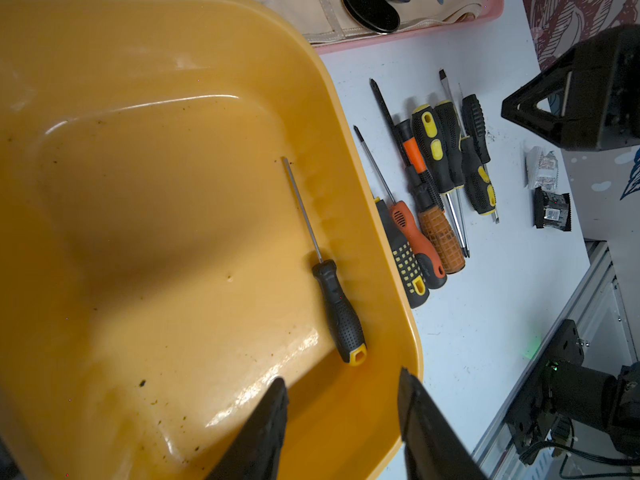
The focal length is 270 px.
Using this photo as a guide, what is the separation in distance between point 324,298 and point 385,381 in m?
0.070

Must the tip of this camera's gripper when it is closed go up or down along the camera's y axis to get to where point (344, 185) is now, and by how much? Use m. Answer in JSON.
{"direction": "up", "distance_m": 0.080}

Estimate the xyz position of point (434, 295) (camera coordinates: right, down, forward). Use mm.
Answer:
(117, 52, 265)

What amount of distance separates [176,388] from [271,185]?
13.0 centimetres

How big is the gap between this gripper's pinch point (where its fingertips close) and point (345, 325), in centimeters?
9.9

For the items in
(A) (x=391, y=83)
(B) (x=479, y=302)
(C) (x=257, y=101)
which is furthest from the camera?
(B) (x=479, y=302)

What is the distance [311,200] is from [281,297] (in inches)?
2.69

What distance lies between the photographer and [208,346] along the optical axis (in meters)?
0.174

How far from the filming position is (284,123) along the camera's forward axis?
19.3cm

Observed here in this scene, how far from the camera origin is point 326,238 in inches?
7.90

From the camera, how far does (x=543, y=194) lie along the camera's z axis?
1.152ft

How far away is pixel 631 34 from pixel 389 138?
0.158 metres

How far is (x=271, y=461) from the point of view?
0.077 meters

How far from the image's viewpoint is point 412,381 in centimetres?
8.5

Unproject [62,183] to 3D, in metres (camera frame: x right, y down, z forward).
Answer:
(-0.129, -0.027, 0.148)

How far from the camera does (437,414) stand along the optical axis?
72 millimetres

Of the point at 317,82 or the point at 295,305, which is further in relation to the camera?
the point at 295,305

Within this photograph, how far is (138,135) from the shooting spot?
0.162 metres

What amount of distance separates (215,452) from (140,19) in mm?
216

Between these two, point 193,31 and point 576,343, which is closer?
point 193,31

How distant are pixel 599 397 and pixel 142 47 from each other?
50.5 cm

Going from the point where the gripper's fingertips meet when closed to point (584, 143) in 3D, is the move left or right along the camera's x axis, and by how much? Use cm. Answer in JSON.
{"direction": "right", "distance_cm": 15.8}

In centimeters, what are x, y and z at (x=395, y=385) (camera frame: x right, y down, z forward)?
(5.2, 9.3, 18.2)

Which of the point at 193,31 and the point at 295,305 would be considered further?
the point at 295,305

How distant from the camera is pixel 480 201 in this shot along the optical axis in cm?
27.6

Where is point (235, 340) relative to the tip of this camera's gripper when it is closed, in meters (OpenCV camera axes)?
(-0.063, 0.012, 0.085)

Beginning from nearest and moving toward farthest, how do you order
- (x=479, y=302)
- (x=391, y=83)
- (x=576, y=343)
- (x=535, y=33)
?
(x=391, y=83), (x=479, y=302), (x=576, y=343), (x=535, y=33)
